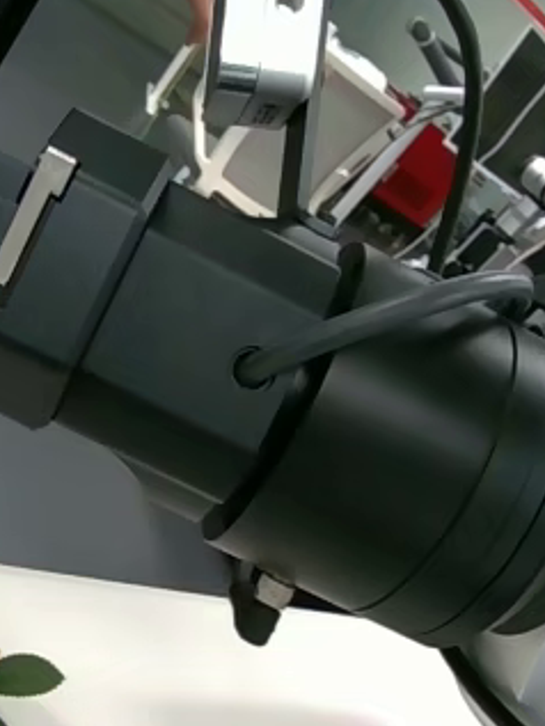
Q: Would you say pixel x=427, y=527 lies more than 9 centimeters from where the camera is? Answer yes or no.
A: yes
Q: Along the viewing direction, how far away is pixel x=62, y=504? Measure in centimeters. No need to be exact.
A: 200 centimeters or so.
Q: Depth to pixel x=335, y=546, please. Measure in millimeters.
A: Around 202 millimeters.
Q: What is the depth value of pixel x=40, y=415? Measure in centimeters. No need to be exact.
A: Estimated at 18 centimeters.
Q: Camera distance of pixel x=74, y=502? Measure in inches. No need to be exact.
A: I'd say 80 inches.
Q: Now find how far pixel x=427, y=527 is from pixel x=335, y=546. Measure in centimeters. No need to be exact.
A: 2 centimeters or so.
